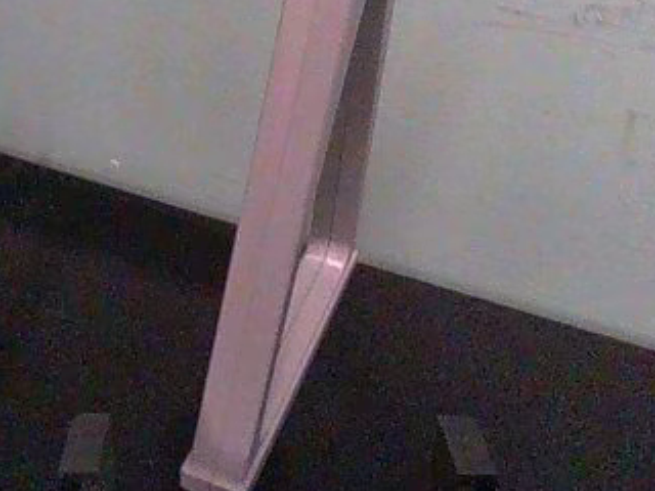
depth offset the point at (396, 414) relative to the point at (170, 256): -0.063 m
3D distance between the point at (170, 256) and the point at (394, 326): 0.118 m
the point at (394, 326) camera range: 0.396 m
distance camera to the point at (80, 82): 0.435 m
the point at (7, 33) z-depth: 0.430 m
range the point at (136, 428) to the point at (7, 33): 0.245 m
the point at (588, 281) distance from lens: 0.412 m
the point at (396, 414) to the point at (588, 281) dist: 0.128 m
